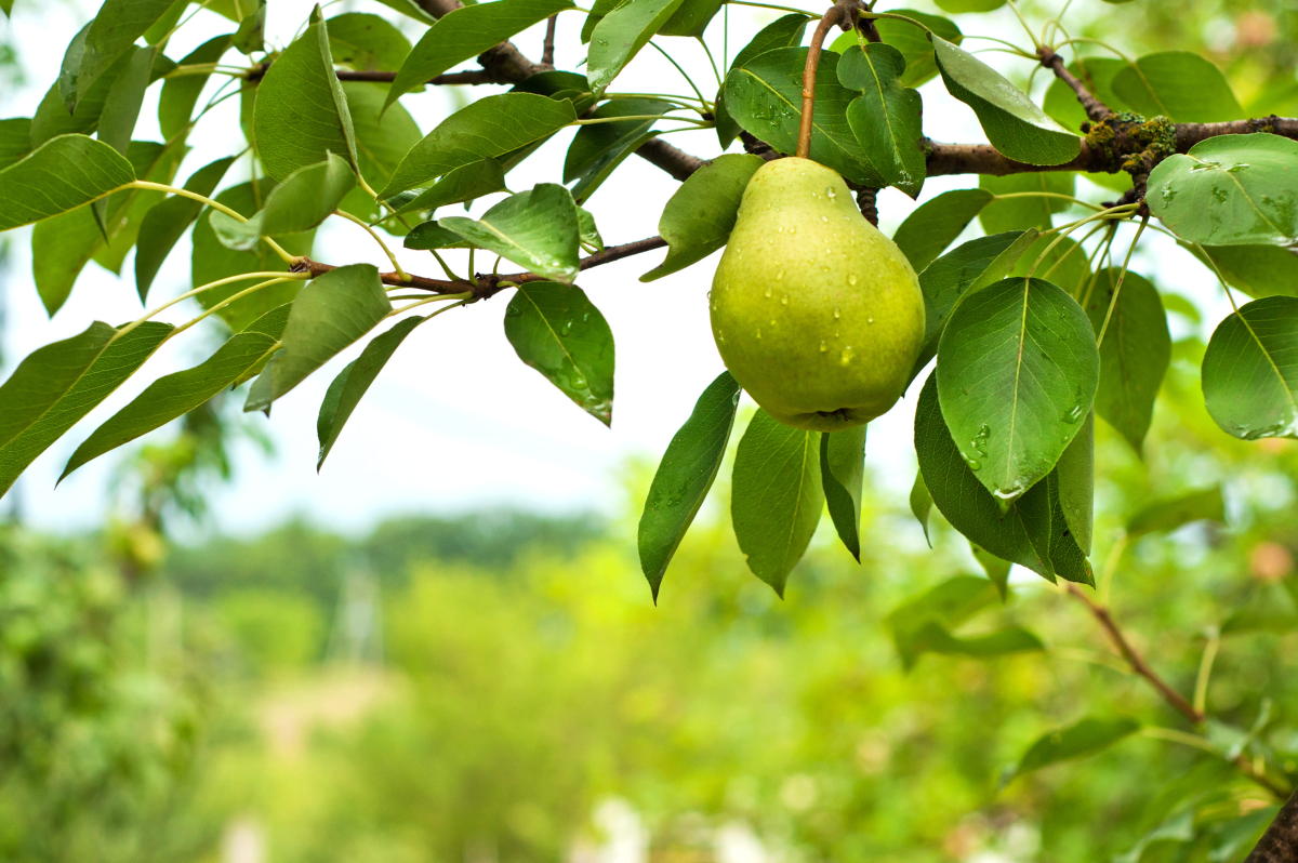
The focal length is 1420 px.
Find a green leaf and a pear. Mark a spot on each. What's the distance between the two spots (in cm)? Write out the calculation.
Green leaf: at (1015, 382), depth ~ 41.8 cm
Pear: at (816, 303), depth ~ 41.1 cm
Gap in the image plane ~ 6.4 cm
Depth gap = 41.8 - 41.1 = 0.7 cm
Straight-line distance = sqrt(gap in the image plane**2 + depth gap**2) = sqrt(6.4**2 + 0.7**2) = 6.4 cm
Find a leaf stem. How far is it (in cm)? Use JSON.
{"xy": [1121, 280], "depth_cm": 49.9}
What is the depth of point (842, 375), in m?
0.41
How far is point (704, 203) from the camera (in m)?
0.45
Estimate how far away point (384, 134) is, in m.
0.65
